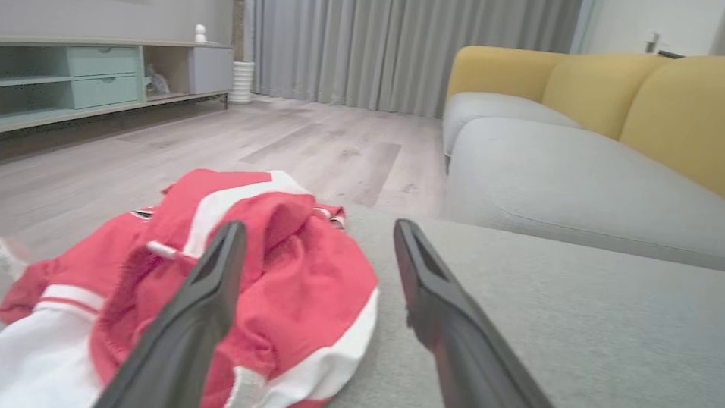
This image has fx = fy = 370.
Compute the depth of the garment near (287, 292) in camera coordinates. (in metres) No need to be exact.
Around 0.24 m.
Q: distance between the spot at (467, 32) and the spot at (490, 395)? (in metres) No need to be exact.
~3.83 m
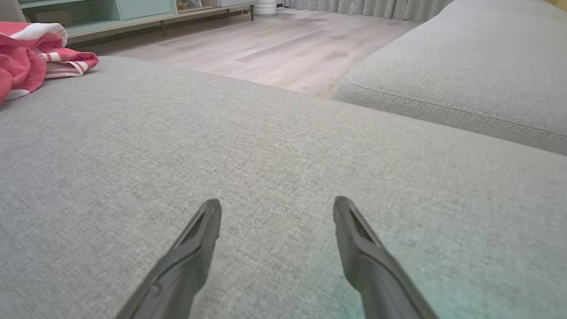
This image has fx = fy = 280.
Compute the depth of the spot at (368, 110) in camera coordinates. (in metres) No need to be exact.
Around 0.27 m.
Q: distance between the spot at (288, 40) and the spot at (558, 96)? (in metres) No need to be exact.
~2.05 m
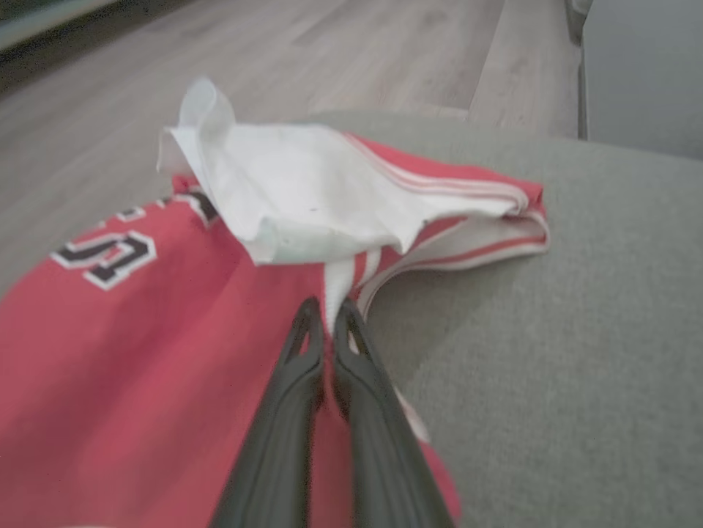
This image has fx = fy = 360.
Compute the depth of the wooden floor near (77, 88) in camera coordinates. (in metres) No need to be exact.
Around 1.12 m.
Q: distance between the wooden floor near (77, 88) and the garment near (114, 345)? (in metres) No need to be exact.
~1.44 m
